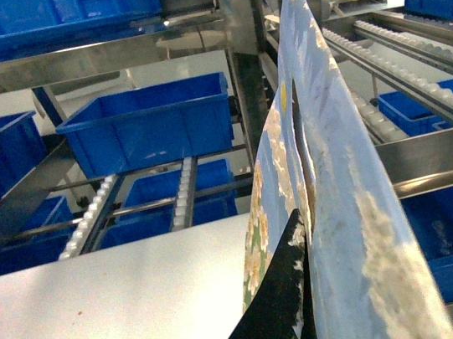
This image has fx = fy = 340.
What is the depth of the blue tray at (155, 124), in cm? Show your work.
Real size ≈ 43.3 cm
Edges: (70, 142), (229, 110)
Apparent size = √((229 − 70)² + (142 − 110)²) = 162 px
Distance = focal length × real size ÷ apparent size = 340 × 43.3 ÷ 162 = 90.9 cm
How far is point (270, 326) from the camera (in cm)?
6.2
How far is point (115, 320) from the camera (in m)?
0.454
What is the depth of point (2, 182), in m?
0.926
